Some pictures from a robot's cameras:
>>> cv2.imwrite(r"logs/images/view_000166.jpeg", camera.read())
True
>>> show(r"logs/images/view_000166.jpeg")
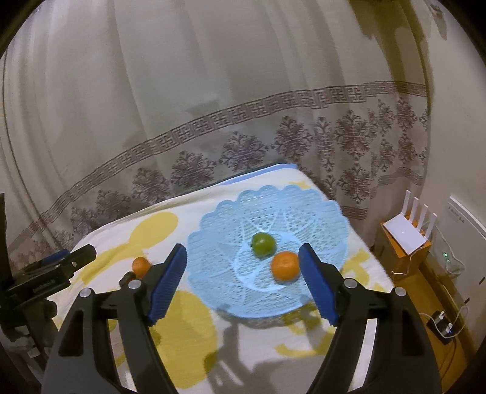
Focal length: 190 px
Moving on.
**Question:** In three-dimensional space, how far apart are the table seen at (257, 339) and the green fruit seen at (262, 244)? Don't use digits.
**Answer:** Twelve centimetres.

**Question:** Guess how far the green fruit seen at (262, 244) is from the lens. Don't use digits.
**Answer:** Twenty-four centimetres.

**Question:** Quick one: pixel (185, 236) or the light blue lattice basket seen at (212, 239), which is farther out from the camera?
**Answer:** Pixel (185, 236).

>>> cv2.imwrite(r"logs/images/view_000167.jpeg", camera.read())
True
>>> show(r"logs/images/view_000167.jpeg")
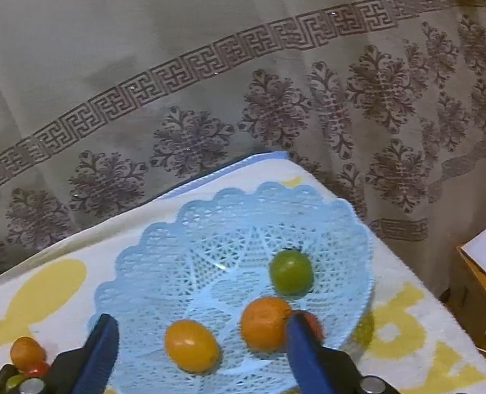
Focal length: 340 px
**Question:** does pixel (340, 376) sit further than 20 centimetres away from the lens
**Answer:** No.

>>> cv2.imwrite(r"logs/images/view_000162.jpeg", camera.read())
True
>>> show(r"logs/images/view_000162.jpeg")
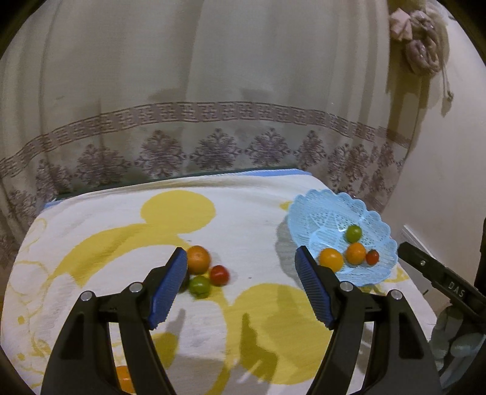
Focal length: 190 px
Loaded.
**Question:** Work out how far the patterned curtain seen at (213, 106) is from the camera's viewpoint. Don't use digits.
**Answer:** Forty centimetres.

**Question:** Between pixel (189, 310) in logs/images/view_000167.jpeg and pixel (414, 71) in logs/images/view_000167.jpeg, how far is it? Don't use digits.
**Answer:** Fifty-nine centimetres.

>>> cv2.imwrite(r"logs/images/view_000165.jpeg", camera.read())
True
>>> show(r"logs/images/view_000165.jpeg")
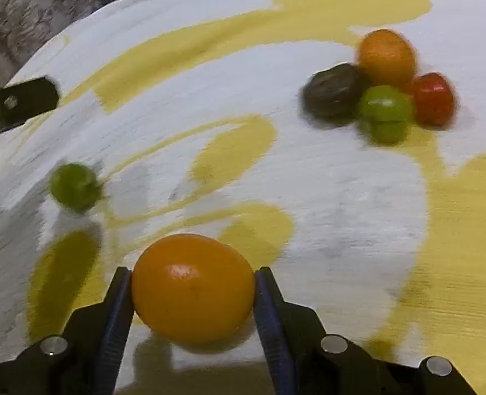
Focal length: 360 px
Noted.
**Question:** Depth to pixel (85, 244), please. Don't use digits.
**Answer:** Nineteen centimetres.

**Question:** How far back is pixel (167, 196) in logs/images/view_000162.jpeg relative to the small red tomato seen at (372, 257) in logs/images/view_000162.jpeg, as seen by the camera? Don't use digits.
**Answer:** Fourteen centimetres.

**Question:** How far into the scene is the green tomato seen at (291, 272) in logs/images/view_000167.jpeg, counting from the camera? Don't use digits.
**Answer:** Twenty-four centimetres.

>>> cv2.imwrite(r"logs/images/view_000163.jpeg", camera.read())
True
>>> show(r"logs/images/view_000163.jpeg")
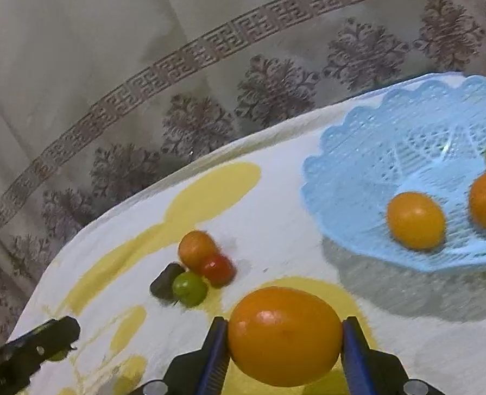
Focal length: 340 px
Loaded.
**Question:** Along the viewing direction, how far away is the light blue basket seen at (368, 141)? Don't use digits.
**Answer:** Twenty-eight centimetres.

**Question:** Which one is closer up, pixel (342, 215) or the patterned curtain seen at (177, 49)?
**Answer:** Pixel (342, 215).

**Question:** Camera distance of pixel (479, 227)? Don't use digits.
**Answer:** Eighteen centimetres.

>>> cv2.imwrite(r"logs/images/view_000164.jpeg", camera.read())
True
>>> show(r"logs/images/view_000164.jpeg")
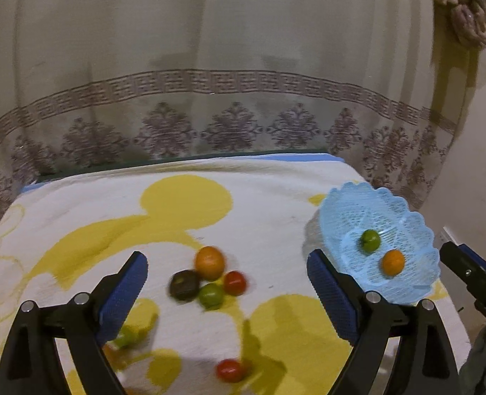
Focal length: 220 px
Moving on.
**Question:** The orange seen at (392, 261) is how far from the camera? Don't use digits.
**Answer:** Twenty-four centimetres.

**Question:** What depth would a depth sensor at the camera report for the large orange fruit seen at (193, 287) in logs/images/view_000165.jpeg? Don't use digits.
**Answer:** Eleven centimetres.

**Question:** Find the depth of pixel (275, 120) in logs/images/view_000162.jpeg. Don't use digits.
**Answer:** Forty-eight centimetres.

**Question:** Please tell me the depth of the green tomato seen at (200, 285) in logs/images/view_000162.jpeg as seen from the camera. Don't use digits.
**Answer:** Twenty-one centimetres.

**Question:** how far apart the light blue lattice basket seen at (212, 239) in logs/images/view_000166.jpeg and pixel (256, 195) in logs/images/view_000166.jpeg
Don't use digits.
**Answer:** Ten centimetres.

